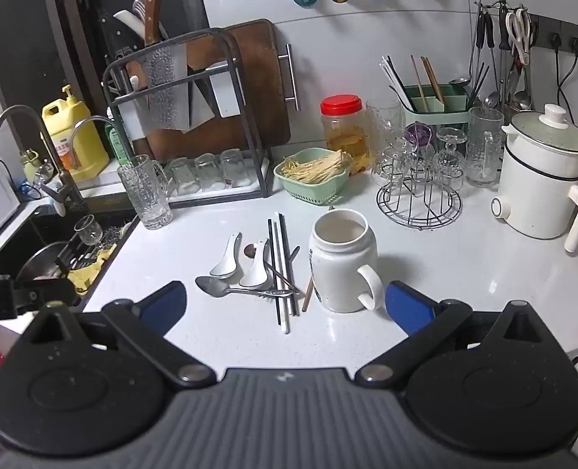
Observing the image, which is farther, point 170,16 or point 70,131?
point 70,131

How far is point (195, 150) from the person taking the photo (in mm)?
703

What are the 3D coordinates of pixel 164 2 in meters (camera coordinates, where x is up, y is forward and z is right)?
(0.583, 0.574, -0.320)

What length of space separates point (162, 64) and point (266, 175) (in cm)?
34.5

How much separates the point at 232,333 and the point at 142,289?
0.697 ft

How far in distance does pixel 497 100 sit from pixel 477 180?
8.81 inches

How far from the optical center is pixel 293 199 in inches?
25.35

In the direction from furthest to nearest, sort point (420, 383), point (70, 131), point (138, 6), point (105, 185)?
point (105, 185) > point (70, 131) > point (138, 6) > point (420, 383)

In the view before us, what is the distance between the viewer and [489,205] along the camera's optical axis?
510mm

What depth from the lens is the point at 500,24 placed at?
1.322 feet

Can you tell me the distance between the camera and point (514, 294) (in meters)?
0.359

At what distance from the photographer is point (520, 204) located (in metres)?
0.412

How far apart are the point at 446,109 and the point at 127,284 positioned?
2.448 feet

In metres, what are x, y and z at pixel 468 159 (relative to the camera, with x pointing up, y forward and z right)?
(0.136, 0.505, 0.342)

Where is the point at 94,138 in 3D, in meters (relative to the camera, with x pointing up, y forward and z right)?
(0.319, 0.877, -0.675)

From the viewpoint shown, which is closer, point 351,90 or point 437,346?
point 437,346

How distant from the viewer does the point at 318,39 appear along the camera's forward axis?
22.83 inches

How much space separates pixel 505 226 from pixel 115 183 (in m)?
1.080

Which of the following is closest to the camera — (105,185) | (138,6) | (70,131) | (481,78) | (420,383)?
(420,383)

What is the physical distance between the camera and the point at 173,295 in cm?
11.4

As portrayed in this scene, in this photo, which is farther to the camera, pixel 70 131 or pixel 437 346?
pixel 70 131

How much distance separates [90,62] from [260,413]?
44.38 inches

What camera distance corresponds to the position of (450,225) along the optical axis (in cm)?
49.5
